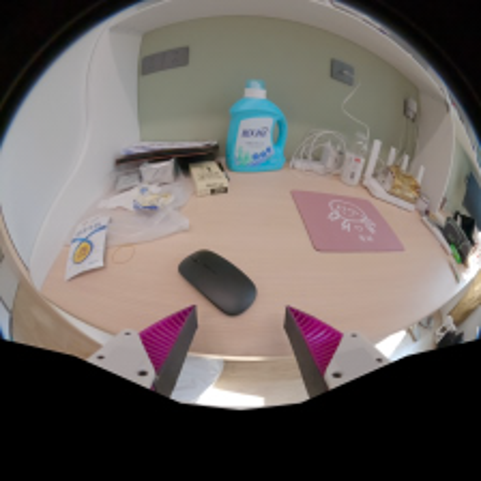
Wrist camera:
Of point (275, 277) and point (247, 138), point (275, 277) is lower.
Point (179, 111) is eighteen centimetres above the table.
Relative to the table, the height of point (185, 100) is twenty-two centimetres.
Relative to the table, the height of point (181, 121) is fourteen centimetres.
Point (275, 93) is twenty-five centimetres above the table.
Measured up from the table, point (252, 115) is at seventeen centimetres.
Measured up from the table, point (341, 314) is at zero centimetres.
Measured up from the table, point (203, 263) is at two centimetres.
